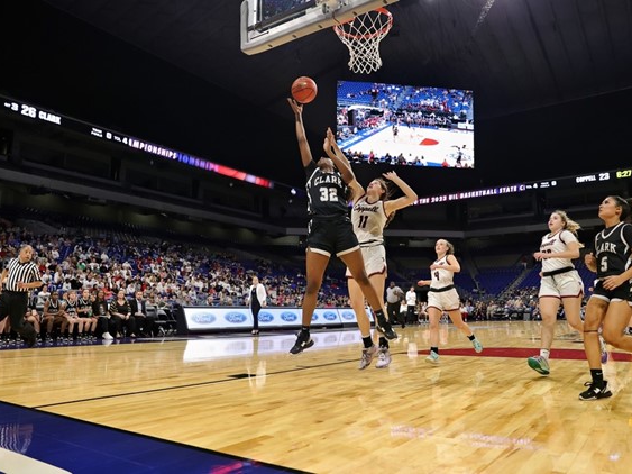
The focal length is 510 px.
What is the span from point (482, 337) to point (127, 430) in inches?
453

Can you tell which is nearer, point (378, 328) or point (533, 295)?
point (378, 328)

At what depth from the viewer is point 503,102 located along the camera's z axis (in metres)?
29.3

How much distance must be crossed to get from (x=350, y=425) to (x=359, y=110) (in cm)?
2282

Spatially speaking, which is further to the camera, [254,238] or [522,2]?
[254,238]

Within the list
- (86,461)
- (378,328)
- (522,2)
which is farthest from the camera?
(522,2)

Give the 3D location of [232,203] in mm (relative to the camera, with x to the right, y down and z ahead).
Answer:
(-5011, -1999, 30673)

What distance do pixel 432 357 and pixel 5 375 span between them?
4.55 m

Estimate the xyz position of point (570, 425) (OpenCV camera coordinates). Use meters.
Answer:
(1.39, 1.03, 2.77)

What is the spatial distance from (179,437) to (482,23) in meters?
22.3

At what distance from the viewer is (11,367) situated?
5715 millimetres

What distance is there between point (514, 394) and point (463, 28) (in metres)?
20.8

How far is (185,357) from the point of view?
7.15 meters

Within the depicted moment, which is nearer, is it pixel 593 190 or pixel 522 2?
pixel 522 2

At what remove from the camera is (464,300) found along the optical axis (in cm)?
3084

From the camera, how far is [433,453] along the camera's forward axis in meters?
2.18

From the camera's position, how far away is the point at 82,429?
8.72 ft

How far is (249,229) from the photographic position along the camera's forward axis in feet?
102

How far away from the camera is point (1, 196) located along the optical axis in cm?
2159

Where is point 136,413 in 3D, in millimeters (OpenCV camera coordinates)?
(-1093, 1076, 3096)

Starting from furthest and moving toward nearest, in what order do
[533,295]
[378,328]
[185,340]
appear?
[533,295] > [185,340] > [378,328]

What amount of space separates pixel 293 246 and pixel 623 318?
30.9 meters

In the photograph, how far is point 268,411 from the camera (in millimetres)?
3128
